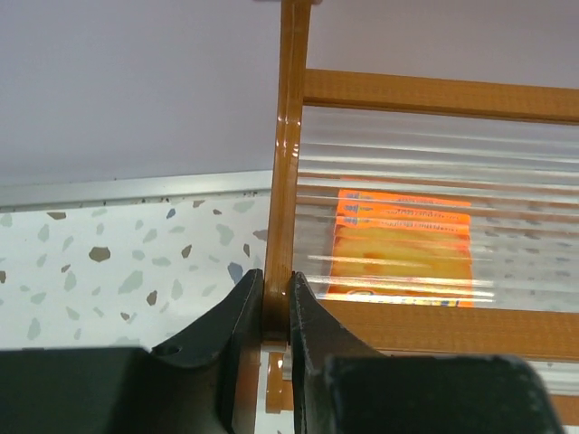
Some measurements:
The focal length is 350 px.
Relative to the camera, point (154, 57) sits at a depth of 21.9 cm.
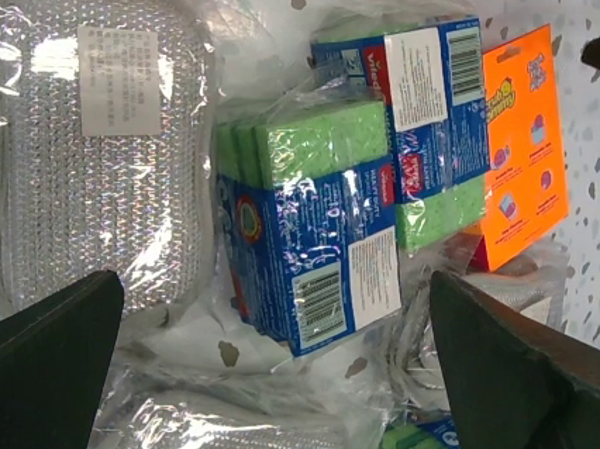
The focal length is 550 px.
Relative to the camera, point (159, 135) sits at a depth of 21.8 cm.
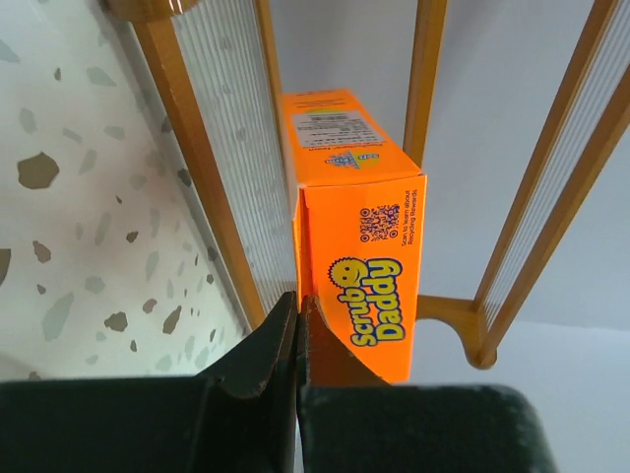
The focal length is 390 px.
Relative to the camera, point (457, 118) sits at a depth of 42.7 cm.
